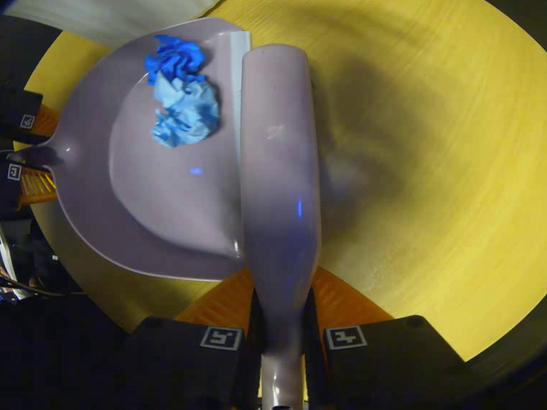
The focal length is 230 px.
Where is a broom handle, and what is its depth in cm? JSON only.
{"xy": [279, 201], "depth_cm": 10.3}
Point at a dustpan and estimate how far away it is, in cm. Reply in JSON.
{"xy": [139, 186], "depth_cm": 19.0}
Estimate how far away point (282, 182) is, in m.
0.105
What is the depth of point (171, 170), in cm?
18.5
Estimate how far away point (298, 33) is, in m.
0.174
